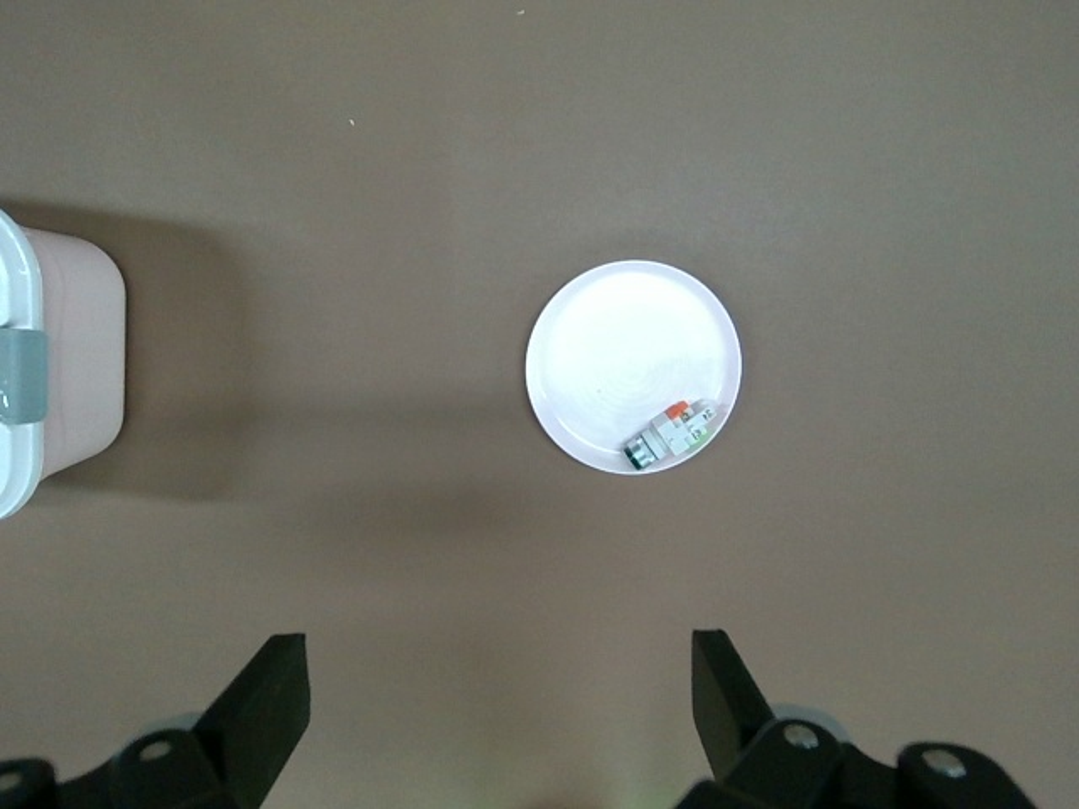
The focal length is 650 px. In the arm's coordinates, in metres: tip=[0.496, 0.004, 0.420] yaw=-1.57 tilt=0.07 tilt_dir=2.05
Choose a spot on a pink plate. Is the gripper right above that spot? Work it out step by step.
Pink plate: pixel (606, 346)
Spot straight below the gripper: (555, 404)
Error right in the image ≈ 0.044 m
Error up in the image ≈ 0.051 m
Image right, in the arm's axes = (cos(yaw), sin(yaw)) = (cos(-1.57), sin(-1.57)) = (0.001, -1.000)
Image up, in the arm's axes = (-sin(yaw), cos(yaw)) = (1.000, 0.001)
Move = error right × image right + error up × image up = 0.044 × (0.001, -1.000) + 0.051 × (1.000, 0.001) = (0.051, -0.044) m
Goal = tip + move = (0.496, 0.004) + (0.051, -0.044) = (0.547, -0.040) m
Distance to move = √(0.051² + (-0.044)²) = 0.067 m
Lined up (within 0.02 m)? 0.067 ≥ 0.02, so no
